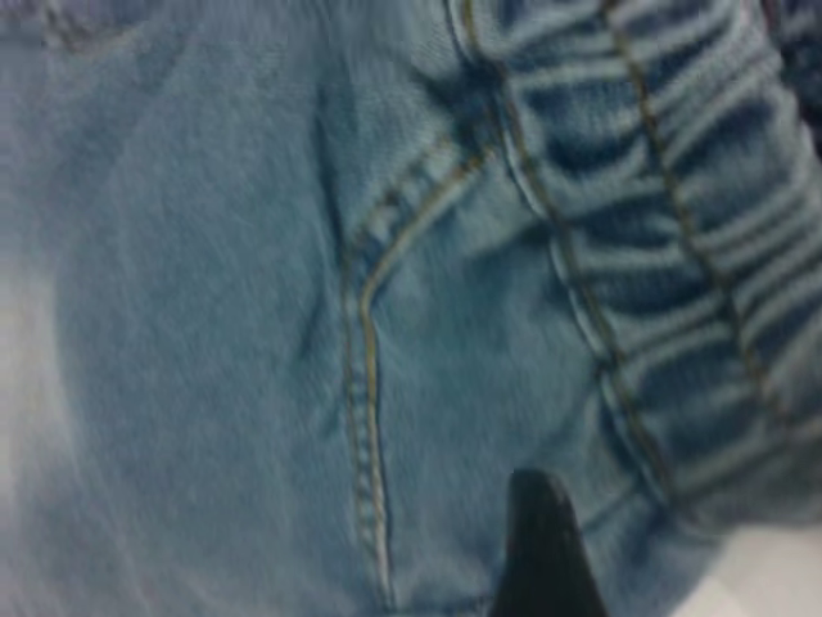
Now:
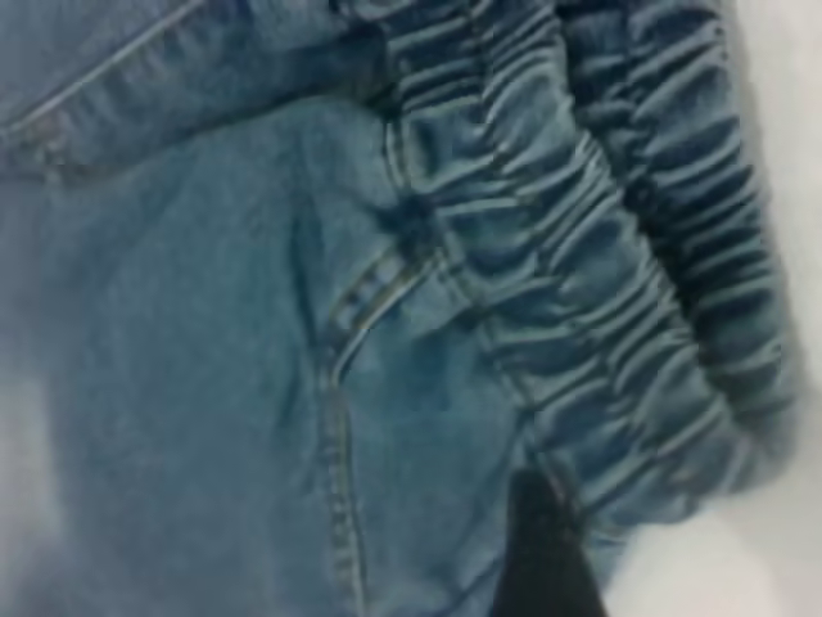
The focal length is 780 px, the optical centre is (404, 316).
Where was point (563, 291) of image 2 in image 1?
[679, 198]
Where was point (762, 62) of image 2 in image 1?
out of view
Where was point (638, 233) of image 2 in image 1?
[798, 119]
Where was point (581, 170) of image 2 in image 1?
[725, 24]
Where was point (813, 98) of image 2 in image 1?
out of view
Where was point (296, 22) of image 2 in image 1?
out of view
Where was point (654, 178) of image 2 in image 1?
out of view
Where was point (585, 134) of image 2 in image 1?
out of view
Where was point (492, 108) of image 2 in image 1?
out of view
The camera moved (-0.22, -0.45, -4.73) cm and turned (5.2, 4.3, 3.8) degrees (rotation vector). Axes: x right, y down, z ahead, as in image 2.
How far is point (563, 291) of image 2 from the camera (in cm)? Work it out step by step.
Same point in image 1: (679, 198)
Lens distortion: small
Without the rotation = (679, 198) rotated by (-5.2, -4.3, -3.8) degrees = (607, 256)
Shift in x = 607 - 563 = 44 px
Pixels from centre = 607 - 404 = 203 px
Depth = (focal length * move right - pixels from centre * move ahead) / shift = (780 * (-0.22) - 203 * (-4.73)) / 44 = (-171.6 - (-960.19)) / 44 = 788.59 / 44 = 17.9 cm
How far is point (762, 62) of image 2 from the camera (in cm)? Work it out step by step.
Same point in image 1: out of view, so can't triangulate
Depth by eye ~ 17.1 cm
